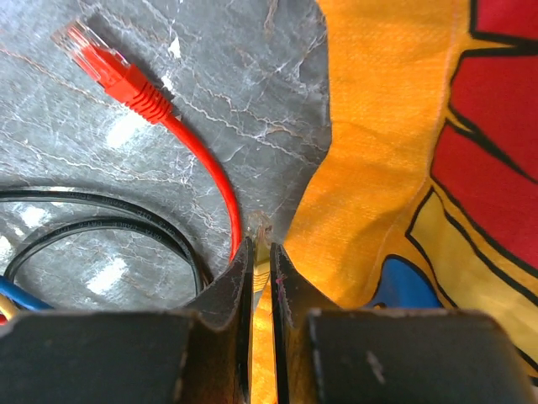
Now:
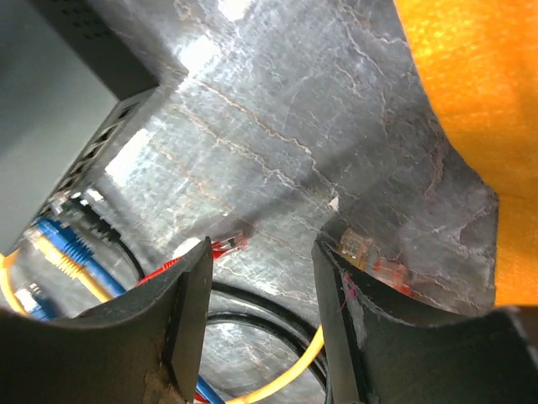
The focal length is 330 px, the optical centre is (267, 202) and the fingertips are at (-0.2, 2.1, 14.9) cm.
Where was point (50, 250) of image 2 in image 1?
out of view
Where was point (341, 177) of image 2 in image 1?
[178, 10]
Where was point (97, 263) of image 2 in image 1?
out of view
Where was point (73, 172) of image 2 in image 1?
out of view
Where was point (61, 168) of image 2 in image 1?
out of view
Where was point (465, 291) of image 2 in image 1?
[308, 134]
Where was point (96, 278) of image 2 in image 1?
out of view
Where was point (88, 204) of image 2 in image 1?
out of view
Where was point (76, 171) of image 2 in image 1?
out of view
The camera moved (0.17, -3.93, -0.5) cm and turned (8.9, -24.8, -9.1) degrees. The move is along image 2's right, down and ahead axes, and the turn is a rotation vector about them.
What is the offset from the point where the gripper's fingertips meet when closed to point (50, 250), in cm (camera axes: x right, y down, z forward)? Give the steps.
Match in image 1: out of view, so can't triangulate
Depth ≈ 19.2 cm
Right of the camera ≈ -12.8 cm
Down from the camera ≈ 2.8 cm
Offset = (right, down, depth) − fingertips = (-12.8, 2.8, 19.2) − (-0.2, 2.1, 14.9) = (-12.6, 0.7, 4.3) cm
If I closed now, would that point be between the fingertips? no
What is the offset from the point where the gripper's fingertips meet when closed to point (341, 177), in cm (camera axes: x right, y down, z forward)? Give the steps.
Match in image 1: (178, 10)
Lens distortion: small
Without the rotation = (178, 10) rotated by (-8.9, 24.8, 9.1) degrees = (350, 74)
Shift in y = 74 − 177 = -103 px
Pixels from centre = 74 − 202 = -128 px
Depth = (focal length × move down − pixels from centre × move ahead) ÷ shift = (330 × (-3.93) − (-128) × (-0.5)) ÷ (-103) = (-1296.9 − 64) ÷ (-103) = -1360.9 ÷ (-103) = 13.2 cm
Right of the camera = (x − centre x) × depth ÷ focal length = (341 − 267) × 13.2 ÷ 330 = 3.0 cm
Down from the camera = (y − centre y) × depth ÷ focal length = (177 − 202) × 13.2 ÷ 330 = -1.0 cm
Offset = (right, down, depth) − fingertips = (3.0, -1.0, 13.2) − (-0.2, 2.1, 14.9) = (3.2, -3.1, -1.7) cm
If I closed now, would that point be between the fingertips? no
